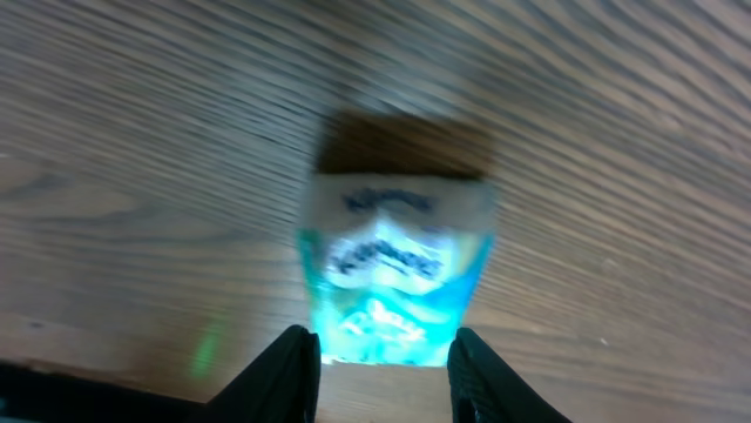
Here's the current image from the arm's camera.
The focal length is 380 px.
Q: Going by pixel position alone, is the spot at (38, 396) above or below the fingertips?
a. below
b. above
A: a. below
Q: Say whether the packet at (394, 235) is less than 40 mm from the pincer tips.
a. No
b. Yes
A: b. Yes
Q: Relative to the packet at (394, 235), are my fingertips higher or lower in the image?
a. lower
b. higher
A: a. lower
